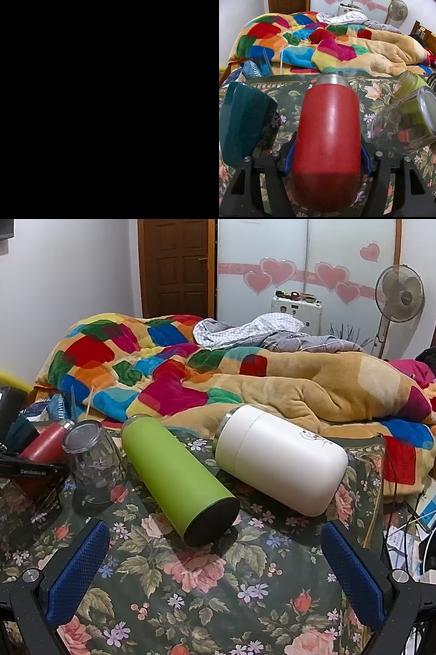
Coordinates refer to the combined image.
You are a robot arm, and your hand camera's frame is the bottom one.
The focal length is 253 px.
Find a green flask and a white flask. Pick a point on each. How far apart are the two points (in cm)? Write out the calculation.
Green flask: at (180, 480), depth ~ 23.7 cm
White flask: at (282, 460), depth ~ 23.7 cm
Difference across the image ~ 9.9 cm
Depth difference = 23.7 - 23.7 = 0.0 cm
Straight-line distance = sqrt(difference across the image**2 + depth difference**2) = sqrt(9.9**2 + 0.0**2) = 9.9 cm
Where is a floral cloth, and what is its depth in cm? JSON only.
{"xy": [204, 594], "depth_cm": 21.1}
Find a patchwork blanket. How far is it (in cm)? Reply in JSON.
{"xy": [213, 378], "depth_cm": 68.6}
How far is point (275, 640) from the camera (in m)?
0.174
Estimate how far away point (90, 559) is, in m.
0.091
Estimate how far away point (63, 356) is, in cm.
69.1
